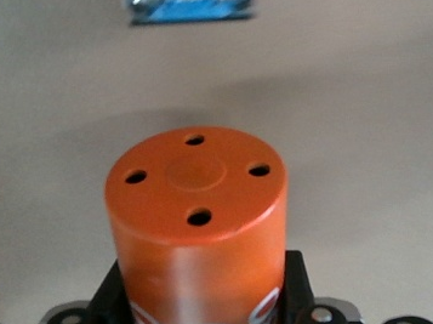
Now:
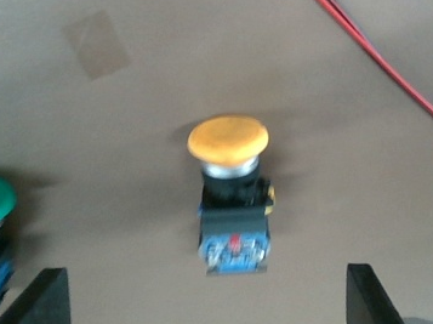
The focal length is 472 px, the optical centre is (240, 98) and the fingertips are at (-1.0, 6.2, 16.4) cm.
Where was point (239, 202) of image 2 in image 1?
out of view
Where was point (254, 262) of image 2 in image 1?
[227, 7]
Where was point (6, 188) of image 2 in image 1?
out of view
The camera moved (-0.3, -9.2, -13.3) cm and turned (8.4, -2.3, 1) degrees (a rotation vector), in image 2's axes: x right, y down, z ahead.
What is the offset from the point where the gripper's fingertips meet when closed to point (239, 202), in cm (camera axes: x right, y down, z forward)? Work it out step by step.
In image 1: out of view, so can't triangulate
Depth by eye ≈ 23.5 cm
Right of the camera = (x - centre x) * depth / focal length = (239 - 240) * 23.5 / 472 = 0.0 cm
Down from the camera = (y - centre y) * depth / focal length = (202 - 98) * 23.5 / 472 = 5.2 cm
From the fingertips = (right, down, depth) - fingertips = (0.0, 5.2, 23.5) - (-1.0, 6.2, 16.4) = (1.0, -1.0, 7.1) cm
Between the fingers? no
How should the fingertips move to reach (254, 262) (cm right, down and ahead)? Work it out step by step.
In image 1: (227, 7)
Lens distortion: small
With the camera's turn undone = (227, 7) rotated by (-8.4, 2.3, -1) degrees = (245, 77)
Shift in y = 77 - 262 = -185 px
Pixels from centre = 77 - 98 = -21 px
Depth = (focal length * move down - pixels from centre * move ahead) / shift = (472 * (-9.2) - (-21) * (-13.3)) / (-185) = (-4342.4 - 279.3) / (-185) = -4621.7 / (-185) = 25.0 cm
Right of the camera = (x - centre x) * depth / focal length = (254 - 240) * 25.0 / 472 = 0.7 cm
Down from the camera = (y - centre y) * depth / focal length = (262 - 98) * 25.0 / 472 = 8.7 cm
From the fingertips = (right, down, depth) - fingertips = (0.7, 8.7, 25.0) - (-1.0, 6.2, 16.4) = (1.7, 2.5, 8.6) cm
Between the fingers? no
